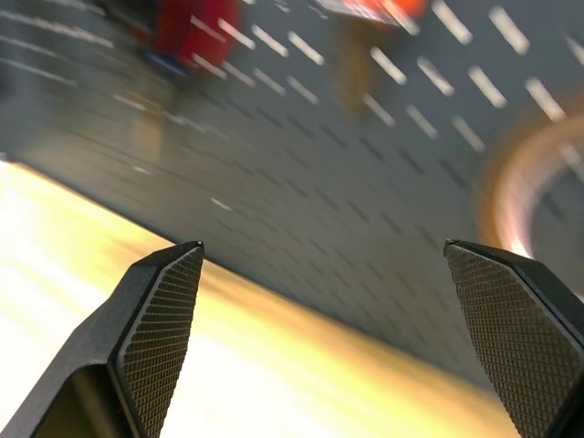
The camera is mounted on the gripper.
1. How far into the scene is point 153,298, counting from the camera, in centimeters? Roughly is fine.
7 centimeters
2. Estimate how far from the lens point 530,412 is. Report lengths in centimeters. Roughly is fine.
7 centimeters
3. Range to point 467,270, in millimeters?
94 millimeters
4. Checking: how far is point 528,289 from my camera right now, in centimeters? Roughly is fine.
7 centimeters
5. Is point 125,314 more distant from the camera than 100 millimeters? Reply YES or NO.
NO
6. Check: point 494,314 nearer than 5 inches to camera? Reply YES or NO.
YES
